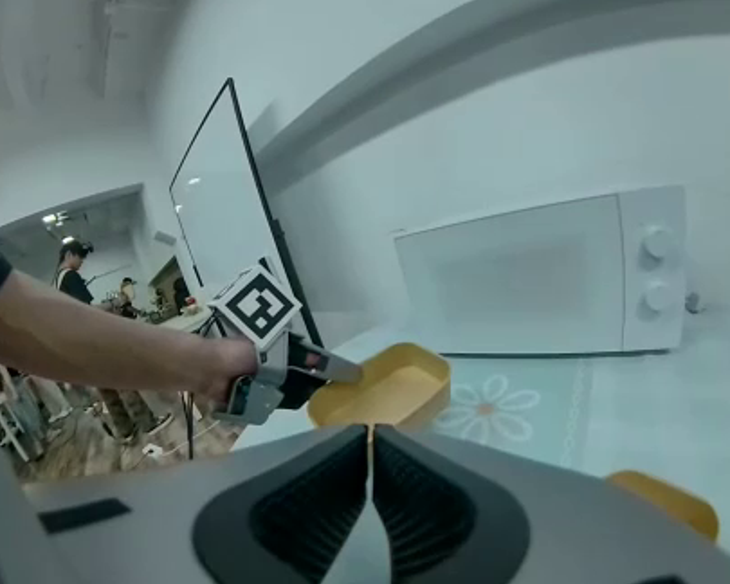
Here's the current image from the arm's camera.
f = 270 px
Estimate depth: pixel (442, 310). I need it in millimeters. Leave out the unit. 482
So how far away from us is pixel (453, 49) in this picture in millimeters? Leave out the unit. 597
Judging from the image, how far is pixel (172, 386) from pixel (442, 310) in millimeters? Leave out the unit. 423
